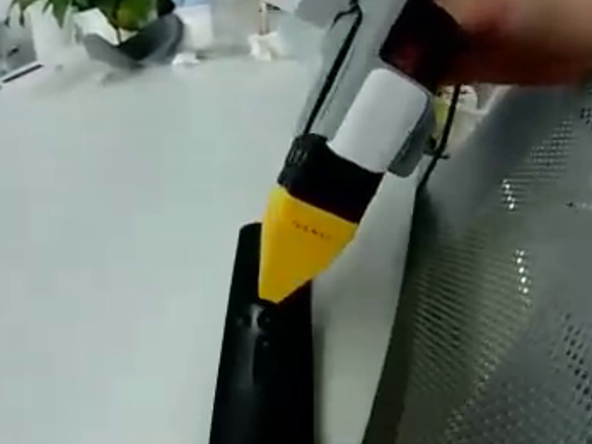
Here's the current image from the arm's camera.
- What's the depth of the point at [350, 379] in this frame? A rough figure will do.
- 6in from the camera.
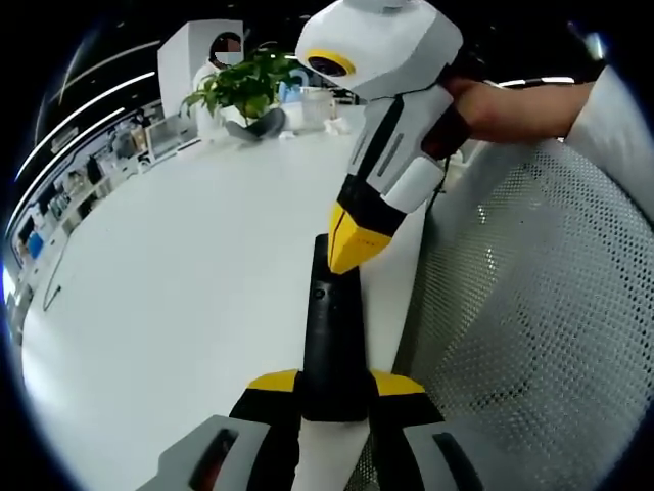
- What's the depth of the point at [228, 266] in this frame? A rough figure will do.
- 7in from the camera.
